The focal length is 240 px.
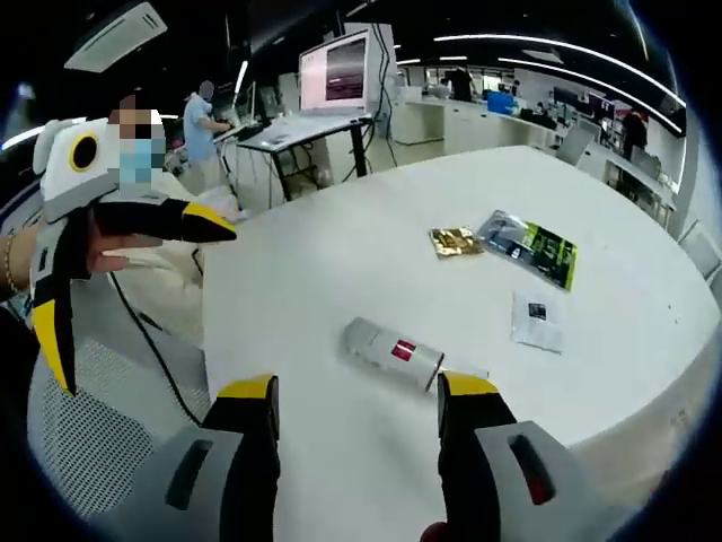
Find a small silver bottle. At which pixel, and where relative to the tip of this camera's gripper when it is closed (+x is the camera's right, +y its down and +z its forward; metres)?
[395, 351], offset (0.018, 0.005, 0.047)

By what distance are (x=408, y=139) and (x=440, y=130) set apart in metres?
0.581

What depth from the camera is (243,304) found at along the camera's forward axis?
0.272 meters

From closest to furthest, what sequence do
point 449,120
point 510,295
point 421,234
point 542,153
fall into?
point 510,295 → point 421,234 → point 542,153 → point 449,120

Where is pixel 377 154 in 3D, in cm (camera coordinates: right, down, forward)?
(27.9, -164.0, 303.4)

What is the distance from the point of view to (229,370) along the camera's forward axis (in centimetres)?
20.5

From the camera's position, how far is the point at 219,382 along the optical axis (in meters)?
0.195

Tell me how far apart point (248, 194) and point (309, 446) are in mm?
1783

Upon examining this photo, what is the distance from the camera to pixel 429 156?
2.798 m

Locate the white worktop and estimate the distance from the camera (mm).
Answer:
(339, 254), 318 mm

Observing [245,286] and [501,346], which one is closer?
[501,346]

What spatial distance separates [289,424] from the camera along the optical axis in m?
0.163

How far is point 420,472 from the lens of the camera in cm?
12.3

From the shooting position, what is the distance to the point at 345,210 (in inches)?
15.96

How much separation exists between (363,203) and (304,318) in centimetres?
25.3

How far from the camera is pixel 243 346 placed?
0.744ft

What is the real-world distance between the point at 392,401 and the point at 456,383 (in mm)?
96

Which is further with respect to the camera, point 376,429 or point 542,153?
point 542,153

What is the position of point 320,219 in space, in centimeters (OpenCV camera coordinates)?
(-6.1, -8.9, 39.4)
